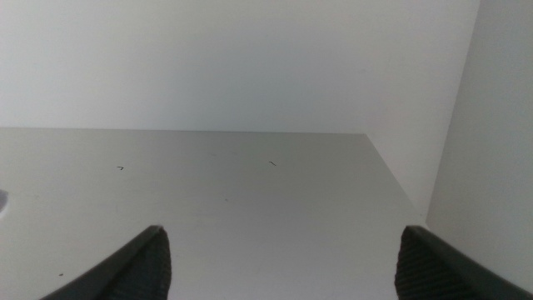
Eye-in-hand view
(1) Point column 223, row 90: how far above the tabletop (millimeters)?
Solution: 75 mm.
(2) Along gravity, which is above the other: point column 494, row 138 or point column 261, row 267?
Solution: Point column 494, row 138.
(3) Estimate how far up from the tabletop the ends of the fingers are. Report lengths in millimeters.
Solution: 185 mm.
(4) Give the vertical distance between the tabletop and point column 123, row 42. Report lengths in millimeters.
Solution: 151 mm.
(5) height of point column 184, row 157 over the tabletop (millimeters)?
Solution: 0 mm.
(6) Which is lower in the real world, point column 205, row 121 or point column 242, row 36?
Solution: Point column 205, row 121.
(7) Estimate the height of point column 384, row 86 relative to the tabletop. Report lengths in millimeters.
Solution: 90 mm.
